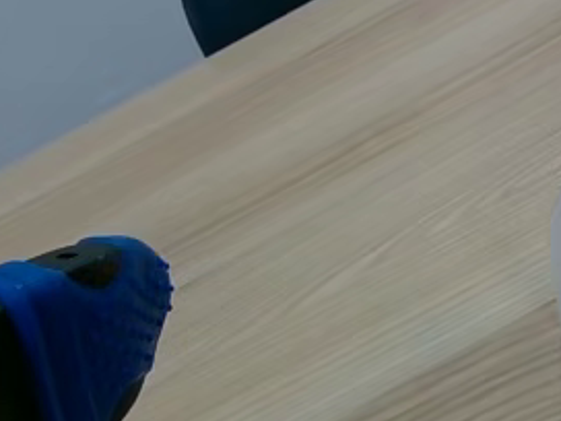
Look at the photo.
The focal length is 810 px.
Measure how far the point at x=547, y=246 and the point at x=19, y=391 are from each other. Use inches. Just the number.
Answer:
12.0
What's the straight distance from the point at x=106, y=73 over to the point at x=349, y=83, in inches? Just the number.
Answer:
19.1
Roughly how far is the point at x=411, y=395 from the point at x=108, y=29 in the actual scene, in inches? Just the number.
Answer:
29.0
